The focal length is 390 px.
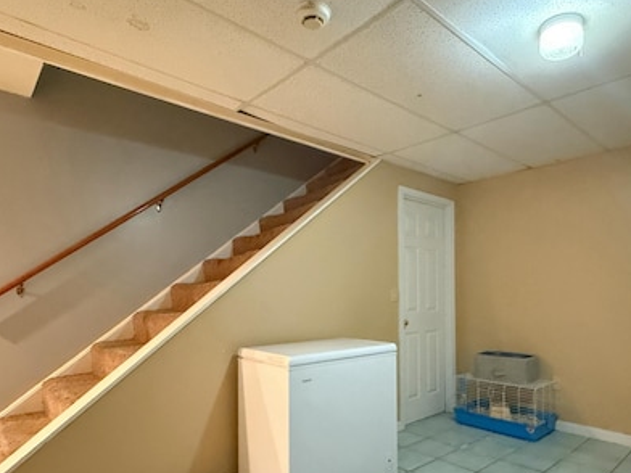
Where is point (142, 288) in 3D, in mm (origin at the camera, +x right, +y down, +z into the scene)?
(-1342, 459, 3308)

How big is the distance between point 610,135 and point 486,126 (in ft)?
3.25

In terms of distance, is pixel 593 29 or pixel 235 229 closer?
pixel 593 29

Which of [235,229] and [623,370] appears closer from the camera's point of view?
[623,370]

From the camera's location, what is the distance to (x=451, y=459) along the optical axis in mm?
2560

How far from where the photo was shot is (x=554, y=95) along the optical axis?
2.21m

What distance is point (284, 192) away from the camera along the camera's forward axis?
416 centimetres

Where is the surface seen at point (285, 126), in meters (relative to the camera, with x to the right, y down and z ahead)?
(-0.17, -0.74, 2.90)

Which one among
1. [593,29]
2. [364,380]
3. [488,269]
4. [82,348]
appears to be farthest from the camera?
[488,269]

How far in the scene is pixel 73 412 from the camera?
6.51 feet

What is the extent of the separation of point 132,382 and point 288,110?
6.06 feet

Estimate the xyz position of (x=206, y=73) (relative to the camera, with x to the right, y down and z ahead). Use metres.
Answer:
(-0.53, -0.83, 2.28)

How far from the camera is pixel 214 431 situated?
93.3 inches

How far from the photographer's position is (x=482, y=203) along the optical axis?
3.84m

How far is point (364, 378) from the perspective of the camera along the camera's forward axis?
2.28m

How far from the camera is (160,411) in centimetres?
222

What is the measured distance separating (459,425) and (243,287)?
2.36 meters

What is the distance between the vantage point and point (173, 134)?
3635 mm

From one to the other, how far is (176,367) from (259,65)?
171cm

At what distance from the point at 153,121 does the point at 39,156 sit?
2.79ft

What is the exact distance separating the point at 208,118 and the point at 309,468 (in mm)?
3060

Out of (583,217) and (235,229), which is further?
(235,229)

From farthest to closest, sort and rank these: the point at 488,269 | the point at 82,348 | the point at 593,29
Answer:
the point at 488,269 → the point at 82,348 → the point at 593,29
